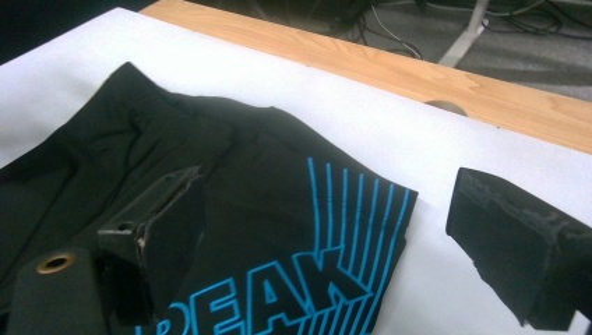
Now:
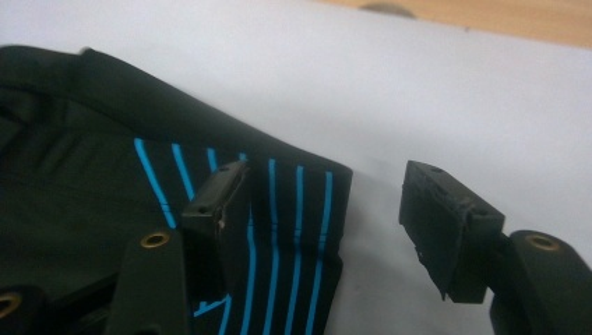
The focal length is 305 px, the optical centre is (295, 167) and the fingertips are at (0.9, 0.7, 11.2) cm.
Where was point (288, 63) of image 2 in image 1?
[380, 130]
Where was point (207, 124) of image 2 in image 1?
[334, 158]
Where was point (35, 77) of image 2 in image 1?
[241, 118]
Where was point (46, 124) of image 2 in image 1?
[253, 144]
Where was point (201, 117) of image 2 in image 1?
[332, 153]
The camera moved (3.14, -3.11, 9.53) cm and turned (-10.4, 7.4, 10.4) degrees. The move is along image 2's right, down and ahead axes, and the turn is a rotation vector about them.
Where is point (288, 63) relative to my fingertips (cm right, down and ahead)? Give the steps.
Match in image 1: (380, 130)
Lens distortion: small
With the camera's turn undone = (380, 130) rotated by (10.4, -7.4, -10.4) degrees = (328, 62)
Shift in x = 328 − 288 = 40 px
Pixels from centre = 328 − 295 = 33 px
Depth = (focal length × move right − pixels from centre × move ahead) / shift = (305 × 3.14 − 33 × 9.53) / 40 = (957.7 − 314.49) / 40 = 643.21 / 40 = 16.1 cm
Right of the camera = (x − centre x) × depth / focal length = (288 − 295) × 16.1 / 305 = -0.4 cm
Down from the camera = (y − centre y) × depth / focal length = (63 − 167) × 16.1 / 305 = -5.5 cm
Offset = (right, down, depth) − fingertips = (-0.4, -5.5, 16.1) − (0.9, 0.7, 11.2) = (-1.3, -6.2, 4.9) cm
Is that point where the fingertips would close? no
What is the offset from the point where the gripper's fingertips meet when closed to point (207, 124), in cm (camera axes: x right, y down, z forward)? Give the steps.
Match in image 1: (334, 158)
Lens distortion: small
With the camera's turn undone = (334, 158) rotated by (10.4, -7.4, -10.4) degrees = (288, 99)
Shift in x = 288 − 207 = 81 px
Pixels from centre = 288 − 295 = -7 px
Depth = (focal length × move right − pixels from centre × move ahead) / shift = (305 × 3.14 − (-7) × 9.53) / 81 = (957.7 − (-66.71)) / 81 = 1024.41 / 81 = 12.6 cm
Right of the camera = (x − centre x) × depth / focal length = (207 − 295) × 12.6 / 305 = -3.6 cm
Down from the camera = (y − centre y) × depth / focal length = (124 − 167) × 12.6 / 305 = -1.8 cm
Offset = (right, down, depth) − fingertips = (-3.6, -1.8, 12.6) − (0.9, 0.7, 11.2) = (-4.5, -2.5, 1.4) cm
Is that point where the fingertips would close? no
